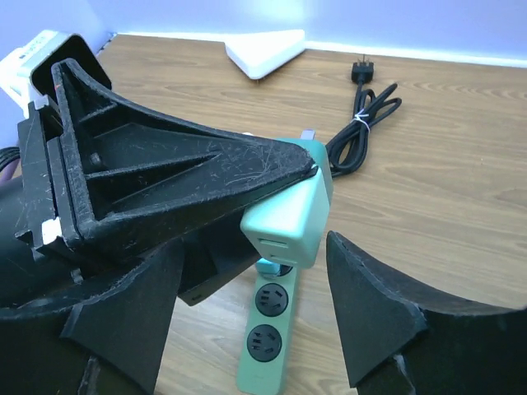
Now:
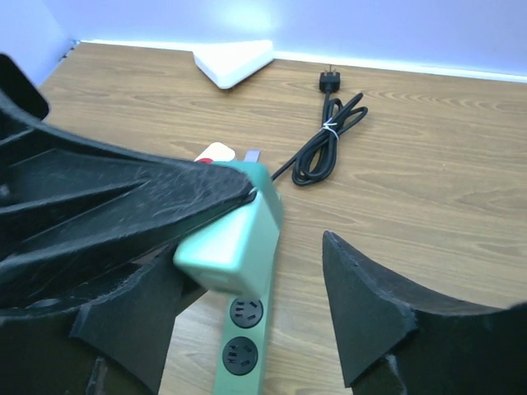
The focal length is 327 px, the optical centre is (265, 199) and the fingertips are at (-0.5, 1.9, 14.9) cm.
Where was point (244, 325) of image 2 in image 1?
[269, 313]
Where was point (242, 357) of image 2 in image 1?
[266, 344]
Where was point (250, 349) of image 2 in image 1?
[274, 337]
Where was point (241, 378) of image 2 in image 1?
[265, 364]
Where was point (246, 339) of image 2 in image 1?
[271, 327]
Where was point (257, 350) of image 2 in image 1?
[281, 339]
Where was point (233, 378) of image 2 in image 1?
[257, 365]
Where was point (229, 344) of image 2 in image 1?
[253, 331]
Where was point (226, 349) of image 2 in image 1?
[250, 336]
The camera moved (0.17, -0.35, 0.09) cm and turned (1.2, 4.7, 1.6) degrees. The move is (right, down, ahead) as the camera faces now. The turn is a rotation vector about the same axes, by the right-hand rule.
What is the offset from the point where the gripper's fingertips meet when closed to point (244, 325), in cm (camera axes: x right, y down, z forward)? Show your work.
Same point in image 1: (269, 313)
Lens distortion: small
Without the rotation = (269, 313) rotated by (-1.2, -4.7, -1.6) degrees = (245, 321)
Disparity in y = 321 - 325 = -4 px, too small to triangulate
Depth by eye ~ 34.0 cm
Right of the camera = (x - centre x) * depth / focal length = (244 - 265) * 34.0 / 327 = -2.2 cm
Down from the camera = (y - centre y) * depth / focal length = (325 - 199) * 34.0 / 327 = 13.1 cm
From the fingertips = (right, down, depth) - fingertips = (-2.2, 13.1, 34.0) - (-0.5, 1.9, 14.9) = (-1.7, 11.2, 19.1) cm
Between the fingers? no
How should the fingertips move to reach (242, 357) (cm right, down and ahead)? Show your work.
Same point in image 1: (266, 344)
Lens distortion: small
Without the rotation = (266, 344) rotated by (-1.2, -4.7, -1.6) degrees = (243, 353)
Disparity in y = 353 - 357 = -4 px, too small to triangulate
Depth by eye ~ 32.4 cm
Right of the camera = (x - centre x) * depth / focal length = (242 - 265) * 32.4 / 327 = -2.3 cm
Down from the camera = (y - centre y) * depth / focal length = (357 - 199) * 32.4 / 327 = 15.7 cm
From the fingertips = (right, down, depth) - fingertips = (-2.3, 15.7, 32.4) - (-0.5, 1.9, 14.9) = (-1.8, 13.8, 17.5) cm
Between the fingers? no
